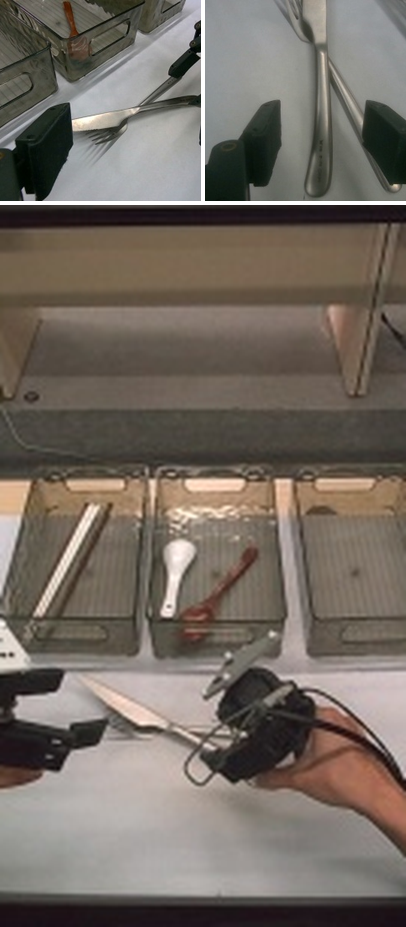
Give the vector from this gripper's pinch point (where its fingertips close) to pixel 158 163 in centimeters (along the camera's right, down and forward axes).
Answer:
(4.5, 6.7, 9.6)

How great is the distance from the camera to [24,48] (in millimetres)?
270

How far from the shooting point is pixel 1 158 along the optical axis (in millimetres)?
65

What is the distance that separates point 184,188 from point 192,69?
7.73 inches

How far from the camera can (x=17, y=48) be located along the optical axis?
0.974 ft

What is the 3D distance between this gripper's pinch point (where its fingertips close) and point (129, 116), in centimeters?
12.0

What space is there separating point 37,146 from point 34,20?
20.7 cm

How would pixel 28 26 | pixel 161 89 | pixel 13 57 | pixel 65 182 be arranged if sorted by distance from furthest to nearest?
pixel 13 57, pixel 161 89, pixel 28 26, pixel 65 182

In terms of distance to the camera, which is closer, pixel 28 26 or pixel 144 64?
pixel 28 26

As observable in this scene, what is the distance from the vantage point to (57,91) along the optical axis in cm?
26.2

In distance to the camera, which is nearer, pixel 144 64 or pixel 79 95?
pixel 79 95

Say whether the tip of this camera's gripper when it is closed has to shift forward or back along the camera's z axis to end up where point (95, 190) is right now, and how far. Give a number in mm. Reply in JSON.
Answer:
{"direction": "forward", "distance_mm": 80}

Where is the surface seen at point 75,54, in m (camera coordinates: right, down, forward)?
(-0.030, -0.058, 0.233)

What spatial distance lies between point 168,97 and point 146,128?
0.216ft

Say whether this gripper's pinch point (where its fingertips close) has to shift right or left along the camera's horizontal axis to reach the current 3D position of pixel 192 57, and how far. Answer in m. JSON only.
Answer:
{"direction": "right", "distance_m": 0.092}

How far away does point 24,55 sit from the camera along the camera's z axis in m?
0.292

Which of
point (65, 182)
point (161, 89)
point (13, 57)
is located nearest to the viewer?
point (65, 182)

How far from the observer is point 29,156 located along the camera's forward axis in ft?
0.220

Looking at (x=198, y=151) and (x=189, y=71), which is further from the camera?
(x=189, y=71)

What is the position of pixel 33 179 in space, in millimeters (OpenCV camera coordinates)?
(-25, 29, 70)

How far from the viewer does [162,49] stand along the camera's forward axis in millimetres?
324

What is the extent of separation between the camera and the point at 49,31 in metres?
0.219

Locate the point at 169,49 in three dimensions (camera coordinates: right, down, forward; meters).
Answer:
(0.129, -0.096, 0.326)

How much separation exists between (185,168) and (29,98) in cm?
20.4

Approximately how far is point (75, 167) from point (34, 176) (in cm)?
14.3

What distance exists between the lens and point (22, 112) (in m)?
0.236

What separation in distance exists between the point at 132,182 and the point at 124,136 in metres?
0.055
